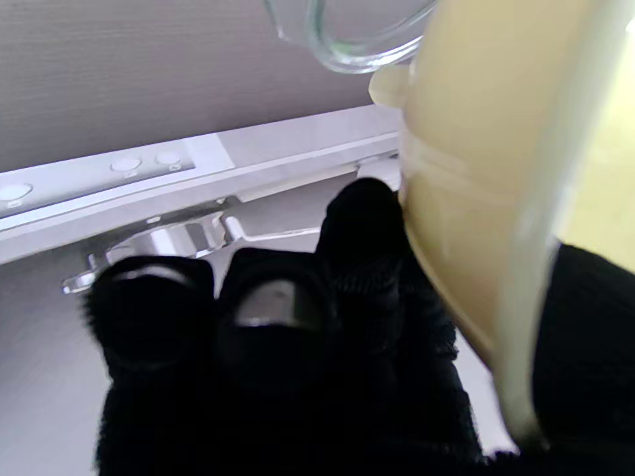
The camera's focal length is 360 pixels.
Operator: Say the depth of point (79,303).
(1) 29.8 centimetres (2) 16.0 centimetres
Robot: 1
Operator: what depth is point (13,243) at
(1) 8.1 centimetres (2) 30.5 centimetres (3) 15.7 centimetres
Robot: 2
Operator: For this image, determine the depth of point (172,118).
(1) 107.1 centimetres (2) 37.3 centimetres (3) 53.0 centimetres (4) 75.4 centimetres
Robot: 2
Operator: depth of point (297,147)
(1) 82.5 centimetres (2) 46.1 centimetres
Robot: 2
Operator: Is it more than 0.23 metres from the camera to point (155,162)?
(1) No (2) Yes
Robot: 2
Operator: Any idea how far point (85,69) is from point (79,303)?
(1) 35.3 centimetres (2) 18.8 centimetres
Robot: 2
